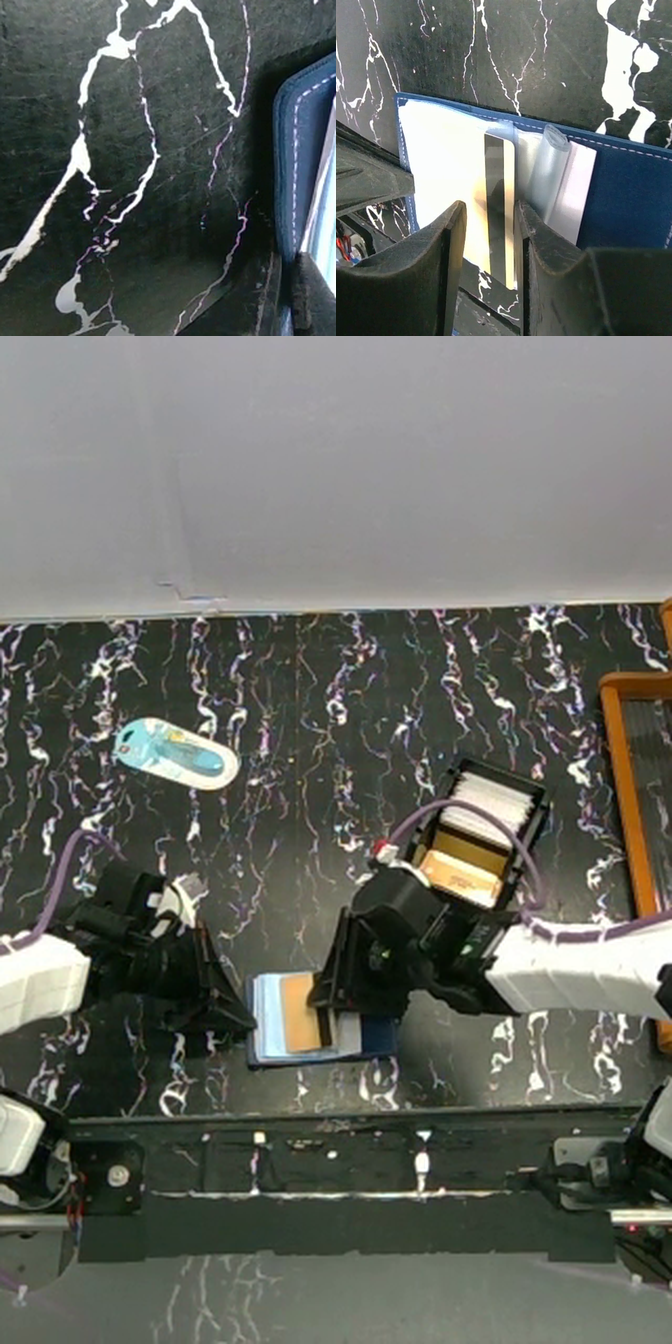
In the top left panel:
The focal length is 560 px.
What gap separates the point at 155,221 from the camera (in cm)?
11.4

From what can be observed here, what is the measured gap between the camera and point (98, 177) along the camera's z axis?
9.9 centimetres

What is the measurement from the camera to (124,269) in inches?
4.62

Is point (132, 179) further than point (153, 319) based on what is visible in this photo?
No

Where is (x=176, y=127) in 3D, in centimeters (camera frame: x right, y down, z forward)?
(0.2, -0.7, 10.2)

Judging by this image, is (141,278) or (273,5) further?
(141,278)

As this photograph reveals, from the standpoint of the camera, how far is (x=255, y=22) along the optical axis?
3.87 inches

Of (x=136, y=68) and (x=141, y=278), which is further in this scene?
(x=141, y=278)

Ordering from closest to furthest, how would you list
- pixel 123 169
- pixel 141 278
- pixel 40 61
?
pixel 40 61 → pixel 123 169 → pixel 141 278

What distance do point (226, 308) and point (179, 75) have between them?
41 millimetres

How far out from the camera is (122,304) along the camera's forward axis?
124 mm

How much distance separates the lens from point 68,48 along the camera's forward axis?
0.082 m

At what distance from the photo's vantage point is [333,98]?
114 mm

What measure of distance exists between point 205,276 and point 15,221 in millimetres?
58

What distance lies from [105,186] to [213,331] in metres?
0.031

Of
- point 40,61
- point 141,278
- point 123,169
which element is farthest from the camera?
point 141,278

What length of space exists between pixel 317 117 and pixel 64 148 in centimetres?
5.2

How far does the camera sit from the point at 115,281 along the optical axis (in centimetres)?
11.8

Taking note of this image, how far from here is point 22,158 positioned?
0.289 feet

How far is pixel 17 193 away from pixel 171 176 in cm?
2.9

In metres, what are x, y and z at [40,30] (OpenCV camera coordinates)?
(-0.016, -0.018, 0.078)

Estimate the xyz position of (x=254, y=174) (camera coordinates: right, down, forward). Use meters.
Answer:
(0.019, 0.002, 0.125)
